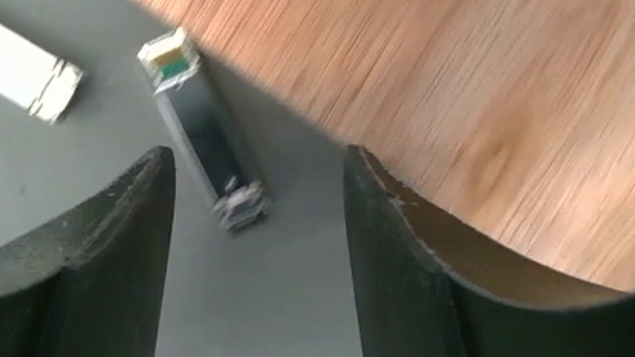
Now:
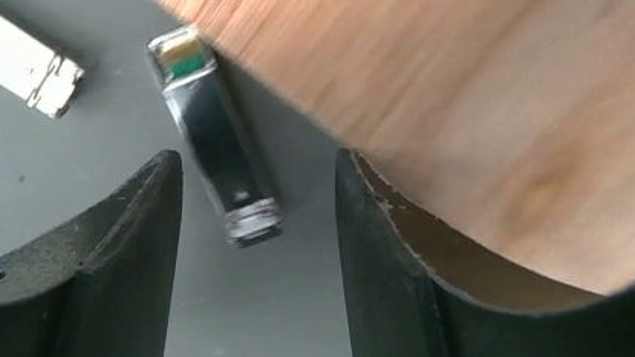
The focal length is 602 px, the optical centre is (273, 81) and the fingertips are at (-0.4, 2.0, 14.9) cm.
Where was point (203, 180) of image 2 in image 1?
[193, 175]
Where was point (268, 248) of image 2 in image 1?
[258, 236]
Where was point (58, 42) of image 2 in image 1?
[58, 52]
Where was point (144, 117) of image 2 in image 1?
[136, 120]
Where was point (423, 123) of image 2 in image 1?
[386, 103]
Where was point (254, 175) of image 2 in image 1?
[241, 163]
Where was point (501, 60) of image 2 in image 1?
[447, 43]
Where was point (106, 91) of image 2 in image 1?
[101, 98]
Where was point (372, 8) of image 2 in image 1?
[334, 4]
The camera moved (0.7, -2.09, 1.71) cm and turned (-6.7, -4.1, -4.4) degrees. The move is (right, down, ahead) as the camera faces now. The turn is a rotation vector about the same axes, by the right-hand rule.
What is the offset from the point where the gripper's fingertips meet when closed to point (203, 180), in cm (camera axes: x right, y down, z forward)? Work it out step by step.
In image 1: (193, 175)
Lens distortion: small
Corrected for the turn = (193, 175) rotated by (6.7, 4.1, 4.4) degrees = (233, 99)
Shift in y = 99 - 180 = -81 px
Pixels from centre = 99 - 81 = 18 px
Depth = (focal length * move down - pixels from centre * move ahead) / shift = (602 * (-2.09) - 18 * 1.71) / (-81) = (-1258.18 - 30.78) / (-81) = -1288.96 / (-81) = 15.9 cm
Right of the camera = (x - centre x) * depth / focal length = (203 - 273) * 15.9 / 602 = -1.8 cm
Down from the camera = (y - centre y) * depth / focal length = (180 - 81) * 15.9 / 602 = 2.6 cm
Offset = (right, down, depth) - fingertips = (-1.8, 2.6, 15.9) - (-0.4, 2.0, 14.9) = (-1.4, 0.6, 1.0) cm
Between the fingers? maybe
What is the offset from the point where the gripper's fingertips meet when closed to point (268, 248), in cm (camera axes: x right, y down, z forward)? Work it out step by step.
In image 1: (258, 236)
Lens distortion: small
Corrected for the turn = (258, 236) rotated by (6.7, 4.1, 4.4) degrees = (292, 163)
Shift in y = 163 - 248 = -85 px
Pixels from centre = 163 - 81 = 82 px
Depth = (focal length * move down - pixels from centre * move ahead) / shift = (602 * (-2.09) - 82 * 1.71) / (-85) = (-1258.18 - 140.22) / (-85) = -1398.4 / (-85) = 16.5 cm
Right of the camera = (x - centre x) * depth / focal length = (268 - 273) * 16.5 / 602 = -0.1 cm
Down from the camera = (y - centre y) * depth / focal length = (248 - 81) * 16.5 / 602 = 4.6 cm
Offset = (right, down, depth) - fingertips = (-0.1, 4.6, 16.5) - (-0.4, 2.0, 14.9) = (0.3, 2.6, 1.6) cm
Between the fingers? no
